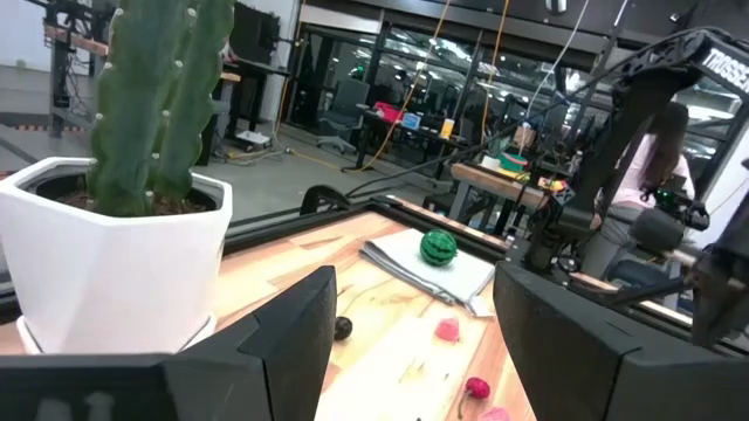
is a 4 cm opening between the fingers too small for the green ball?
Yep
does moving the green ball to the dark berry mean bringing it closer to the camera or farther from the camera?
closer
Toward the green ball in the image: is the dark berry moved up or down?
up
